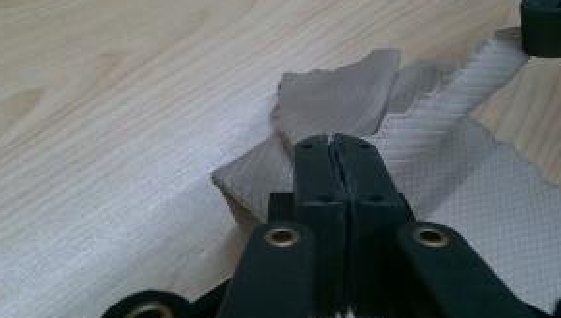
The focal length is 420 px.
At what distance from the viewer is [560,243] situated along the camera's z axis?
0.176m

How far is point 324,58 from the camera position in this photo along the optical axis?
20.5 cm

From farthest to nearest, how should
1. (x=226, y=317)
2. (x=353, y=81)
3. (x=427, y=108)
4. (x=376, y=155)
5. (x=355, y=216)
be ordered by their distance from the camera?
1. (x=353, y=81)
2. (x=427, y=108)
3. (x=376, y=155)
4. (x=355, y=216)
5. (x=226, y=317)

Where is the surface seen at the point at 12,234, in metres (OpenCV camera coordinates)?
(-0.090, 0.025, 0.143)

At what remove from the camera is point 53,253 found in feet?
0.465

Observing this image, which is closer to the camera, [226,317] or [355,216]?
[226,317]

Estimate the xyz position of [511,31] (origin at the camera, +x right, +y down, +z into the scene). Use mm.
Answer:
(87, -48, 153)

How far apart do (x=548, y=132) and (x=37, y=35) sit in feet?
0.811

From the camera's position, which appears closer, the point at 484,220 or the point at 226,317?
the point at 226,317

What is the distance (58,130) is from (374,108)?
0.120m

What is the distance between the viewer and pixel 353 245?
0.078 m

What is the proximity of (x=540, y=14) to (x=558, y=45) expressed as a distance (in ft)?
0.045

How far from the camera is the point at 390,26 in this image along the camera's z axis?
22.5 centimetres

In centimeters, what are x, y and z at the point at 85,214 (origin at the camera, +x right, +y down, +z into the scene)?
(-6.9, 2.0, 15.0)

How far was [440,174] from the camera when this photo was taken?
18.2 centimetres

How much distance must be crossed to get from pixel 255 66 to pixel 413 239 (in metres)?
0.142

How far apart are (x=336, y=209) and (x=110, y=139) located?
0.380 ft

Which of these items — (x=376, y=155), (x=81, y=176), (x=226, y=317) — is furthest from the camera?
(x=81, y=176)

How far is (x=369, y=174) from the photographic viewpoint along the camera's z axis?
0.089 metres

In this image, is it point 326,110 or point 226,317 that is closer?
point 226,317

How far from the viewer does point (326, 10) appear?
0.727 feet

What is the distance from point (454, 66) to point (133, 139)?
16.5cm

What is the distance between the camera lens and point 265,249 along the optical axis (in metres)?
0.069
